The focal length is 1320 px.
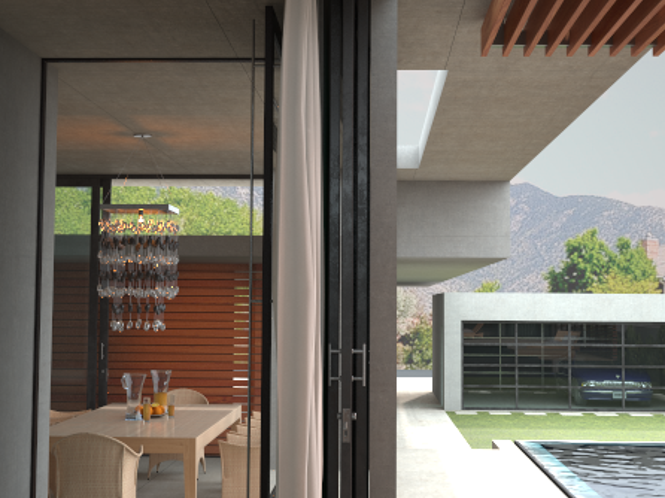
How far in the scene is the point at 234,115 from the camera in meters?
10.5

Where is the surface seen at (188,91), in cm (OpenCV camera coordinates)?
(-102, -112, 929)

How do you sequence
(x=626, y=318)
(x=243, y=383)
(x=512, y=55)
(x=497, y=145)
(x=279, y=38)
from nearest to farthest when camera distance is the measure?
(x=279, y=38) → (x=512, y=55) → (x=497, y=145) → (x=243, y=383) → (x=626, y=318)

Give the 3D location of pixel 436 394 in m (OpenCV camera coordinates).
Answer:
(2.78, 3.89, 35.68)

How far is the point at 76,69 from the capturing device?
8.42 m

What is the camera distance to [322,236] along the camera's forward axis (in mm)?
6098

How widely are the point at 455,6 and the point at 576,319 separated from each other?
2546 cm

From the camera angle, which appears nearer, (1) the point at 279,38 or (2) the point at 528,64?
(1) the point at 279,38

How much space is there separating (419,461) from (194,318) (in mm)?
4996

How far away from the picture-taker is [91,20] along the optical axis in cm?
694

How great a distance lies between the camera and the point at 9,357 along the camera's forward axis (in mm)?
7433

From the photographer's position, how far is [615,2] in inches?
240

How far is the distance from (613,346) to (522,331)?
85.0 inches

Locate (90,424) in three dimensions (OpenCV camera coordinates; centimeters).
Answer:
(-198, 143, 1081)

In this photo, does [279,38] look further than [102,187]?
No

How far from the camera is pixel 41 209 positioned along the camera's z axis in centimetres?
800

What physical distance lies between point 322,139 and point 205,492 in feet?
22.3

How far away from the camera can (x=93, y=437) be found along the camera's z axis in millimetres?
9068

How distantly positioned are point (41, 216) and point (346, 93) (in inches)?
109

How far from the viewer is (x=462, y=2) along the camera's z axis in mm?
6495

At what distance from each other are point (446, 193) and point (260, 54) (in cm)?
817

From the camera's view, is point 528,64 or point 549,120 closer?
point 528,64

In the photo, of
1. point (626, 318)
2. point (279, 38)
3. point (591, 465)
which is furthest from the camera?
point (626, 318)
